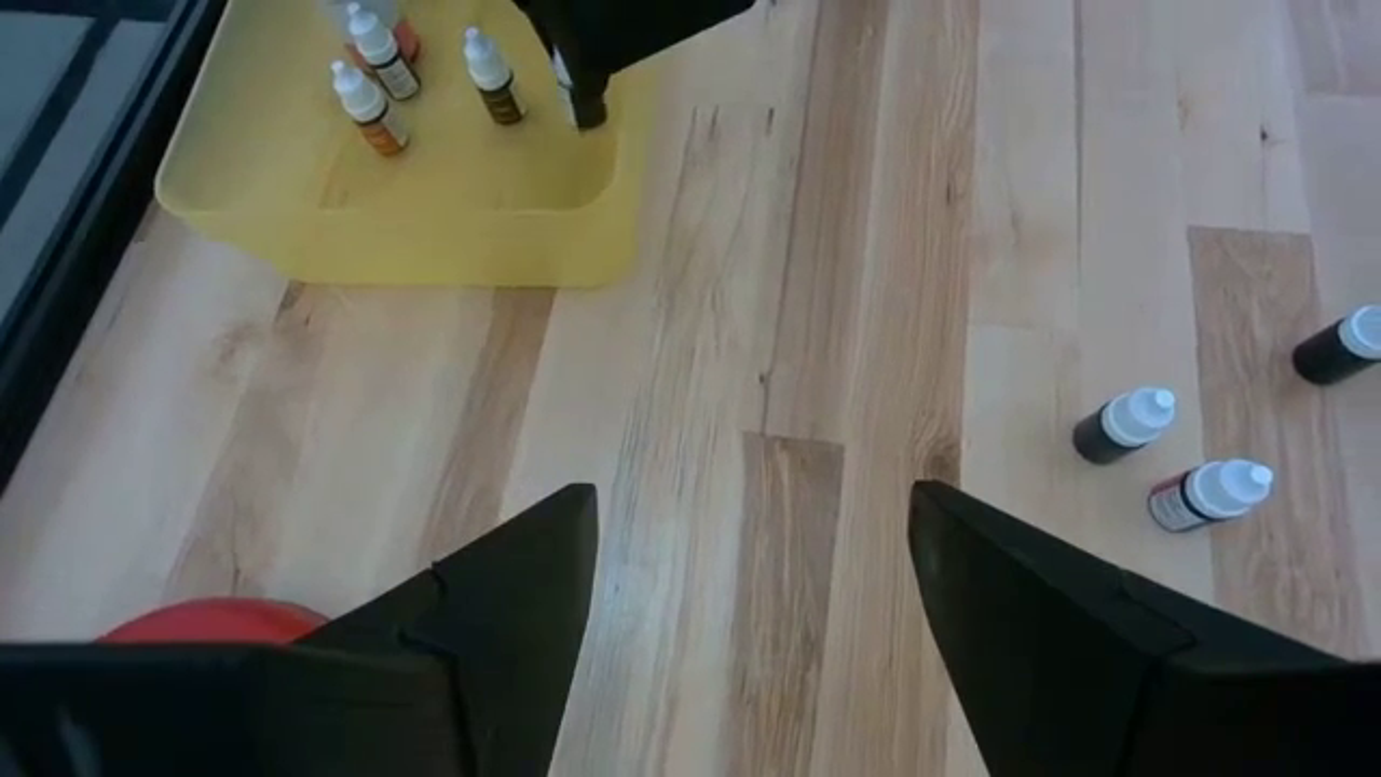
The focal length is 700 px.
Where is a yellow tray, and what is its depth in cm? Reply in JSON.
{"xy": [309, 184], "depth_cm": 34.3}
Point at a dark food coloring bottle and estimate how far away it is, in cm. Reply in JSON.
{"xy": [1341, 352], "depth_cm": 24.6}
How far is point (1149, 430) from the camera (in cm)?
22.6
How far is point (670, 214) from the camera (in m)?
0.32
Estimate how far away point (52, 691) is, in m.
0.04
